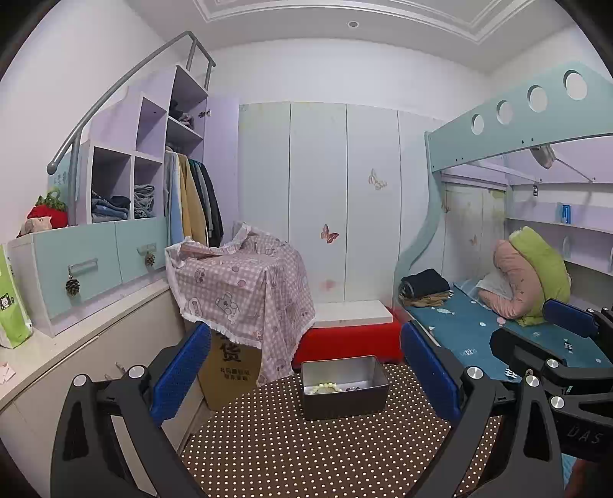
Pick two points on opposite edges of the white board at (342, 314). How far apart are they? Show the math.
Physical span ≈ 49.7 cm
Opposite edges: (315, 316), (389, 311)
Span in the image = sqrt((389 - 315)^2 + (316 - 311)^2) = 74 px
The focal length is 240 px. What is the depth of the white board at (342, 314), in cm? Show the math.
Depth = focal length * physical span / span in the image = 240 * 49.7 / 74 = 161.2 cm
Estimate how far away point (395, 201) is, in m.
1.610
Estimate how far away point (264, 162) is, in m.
1.551
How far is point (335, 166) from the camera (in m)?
1.567
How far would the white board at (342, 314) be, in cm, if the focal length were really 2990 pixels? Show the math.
Depth = focal length * physical span / span in the image = 2990 * 49.7 / 74 = 2008.1 cm
